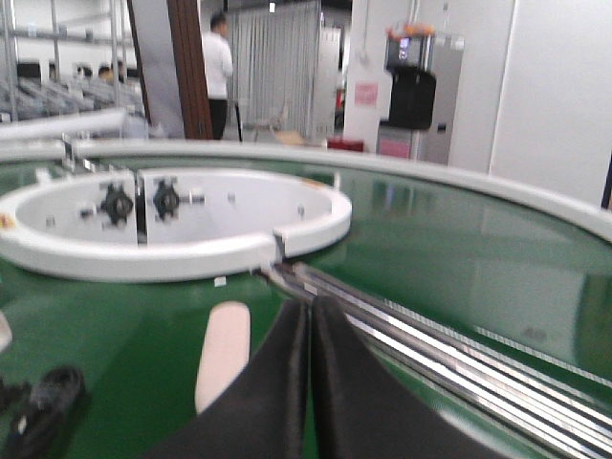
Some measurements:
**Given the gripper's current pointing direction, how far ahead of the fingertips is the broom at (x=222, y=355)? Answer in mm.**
roughly 206 mm

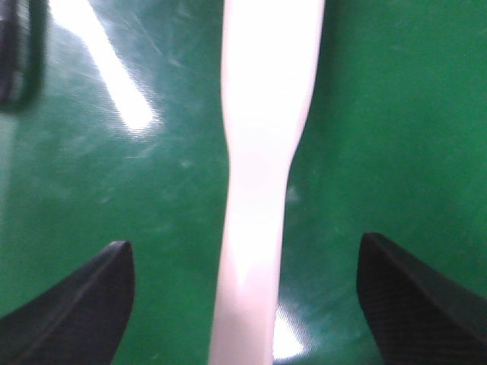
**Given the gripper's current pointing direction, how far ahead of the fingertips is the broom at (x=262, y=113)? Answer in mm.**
roughly 42 mm

